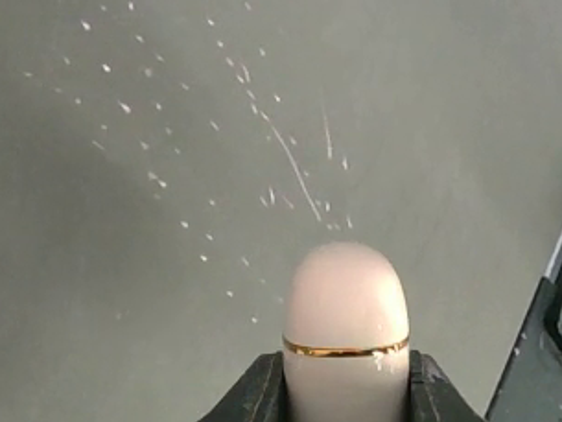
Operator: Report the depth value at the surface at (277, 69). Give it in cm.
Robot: 25.3cm
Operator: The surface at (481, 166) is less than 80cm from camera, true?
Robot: yes
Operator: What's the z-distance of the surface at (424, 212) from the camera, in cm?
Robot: 31.1cm
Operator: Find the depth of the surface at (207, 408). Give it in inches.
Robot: 9.0in
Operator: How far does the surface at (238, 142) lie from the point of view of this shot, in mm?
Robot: 241mm
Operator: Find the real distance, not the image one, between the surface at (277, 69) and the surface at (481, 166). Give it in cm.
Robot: 13.6cm
